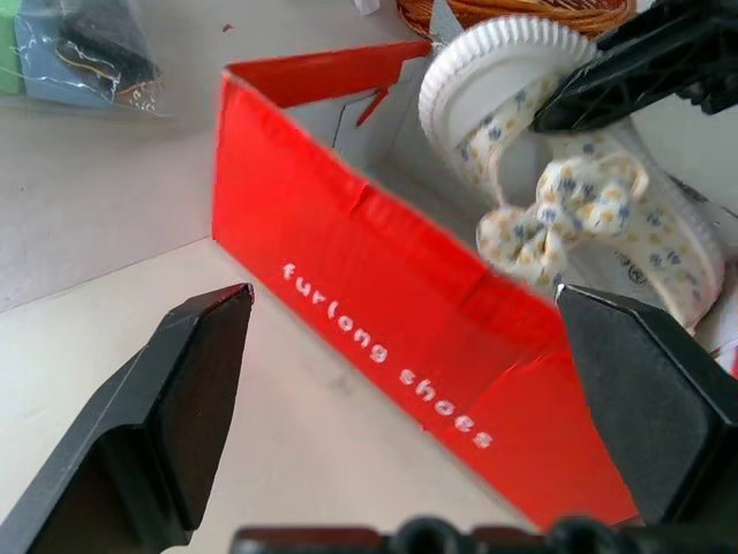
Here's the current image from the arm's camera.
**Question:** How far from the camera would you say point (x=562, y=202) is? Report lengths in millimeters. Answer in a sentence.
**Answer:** In this image, the depth of point (x=562, y=202) is roughly 160mm.

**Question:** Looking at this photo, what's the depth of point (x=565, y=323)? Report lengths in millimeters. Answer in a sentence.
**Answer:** From the viewpoint of this photo, point (x=565, y=323) is 101mm away.

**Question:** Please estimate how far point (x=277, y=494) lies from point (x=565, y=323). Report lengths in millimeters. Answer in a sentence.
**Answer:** Point (x=277, y=494) and point (x=565, y=323) sit about 126mm from each other.

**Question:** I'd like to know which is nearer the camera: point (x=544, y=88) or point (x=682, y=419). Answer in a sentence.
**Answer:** Of point (x=544, y=88) and point (x=682, y=419), nearest the camera position is point (x=682, y=419).

